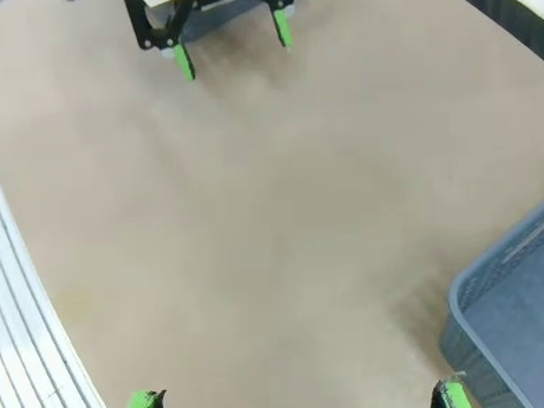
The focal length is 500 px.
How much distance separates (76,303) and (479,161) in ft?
1.399

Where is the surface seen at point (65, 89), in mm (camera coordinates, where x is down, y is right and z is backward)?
(-154, -268, -608)

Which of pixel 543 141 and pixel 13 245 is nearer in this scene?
pixel 543 141

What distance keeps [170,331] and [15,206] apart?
0.847ft

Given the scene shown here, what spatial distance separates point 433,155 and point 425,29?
0.181 meters

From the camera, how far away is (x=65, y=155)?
557 mm

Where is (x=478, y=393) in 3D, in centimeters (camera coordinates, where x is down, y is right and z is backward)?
(14.6, 16.1, -34.8)

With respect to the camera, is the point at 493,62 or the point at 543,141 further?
the point at 493,62

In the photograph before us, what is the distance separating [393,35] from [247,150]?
22.6cm

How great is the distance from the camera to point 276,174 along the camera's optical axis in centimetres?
49.6

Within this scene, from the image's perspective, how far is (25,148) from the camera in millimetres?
576

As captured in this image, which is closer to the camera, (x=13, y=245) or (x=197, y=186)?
(x=197, y=186)

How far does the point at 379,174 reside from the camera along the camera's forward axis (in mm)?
479

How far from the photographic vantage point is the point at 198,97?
559mm

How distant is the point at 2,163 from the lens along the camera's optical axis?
0.574 meters

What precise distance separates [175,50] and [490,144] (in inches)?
12.59

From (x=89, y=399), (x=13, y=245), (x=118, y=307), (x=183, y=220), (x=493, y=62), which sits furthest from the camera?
(x=13, y=245)

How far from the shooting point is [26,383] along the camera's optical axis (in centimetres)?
58.7

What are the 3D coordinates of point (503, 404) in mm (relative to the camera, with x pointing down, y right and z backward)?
(138, 162, -305)

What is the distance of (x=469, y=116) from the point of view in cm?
49.4

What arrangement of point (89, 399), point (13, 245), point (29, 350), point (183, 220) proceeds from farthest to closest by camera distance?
point (13, 245), point (29, 350), point (89, 399), point (183, 220)

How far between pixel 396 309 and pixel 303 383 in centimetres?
10.3

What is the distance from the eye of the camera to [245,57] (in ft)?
1.888
